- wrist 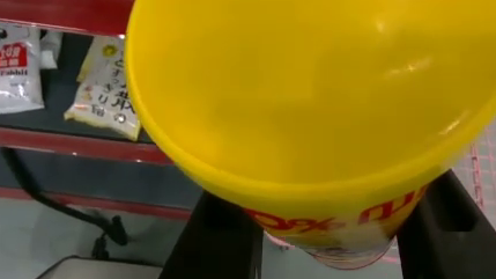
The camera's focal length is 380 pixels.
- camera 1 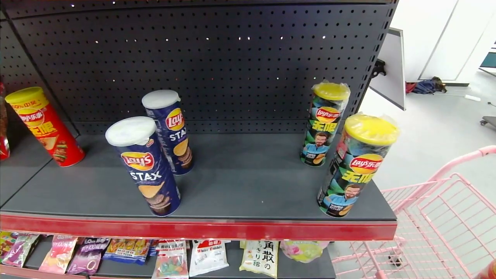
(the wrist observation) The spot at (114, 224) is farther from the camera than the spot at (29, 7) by 798 mm.
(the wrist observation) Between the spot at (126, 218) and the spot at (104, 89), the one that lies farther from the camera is the spot at (126, 218).
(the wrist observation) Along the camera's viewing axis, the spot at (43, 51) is 700 mm out.
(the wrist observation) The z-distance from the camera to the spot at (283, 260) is 1089 mm.
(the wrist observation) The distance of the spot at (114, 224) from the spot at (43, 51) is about 553 mm.
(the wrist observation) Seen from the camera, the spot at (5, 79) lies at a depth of 689 mm.
